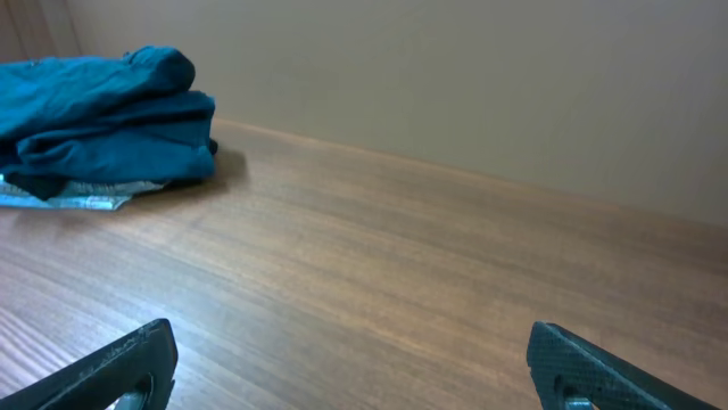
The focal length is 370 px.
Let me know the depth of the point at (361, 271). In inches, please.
15.2
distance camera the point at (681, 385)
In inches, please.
11.4
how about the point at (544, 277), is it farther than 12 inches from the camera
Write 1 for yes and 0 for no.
1
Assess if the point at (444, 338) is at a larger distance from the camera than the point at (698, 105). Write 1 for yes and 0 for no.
0
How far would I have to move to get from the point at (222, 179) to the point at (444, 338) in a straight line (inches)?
15.4
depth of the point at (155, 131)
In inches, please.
19.1
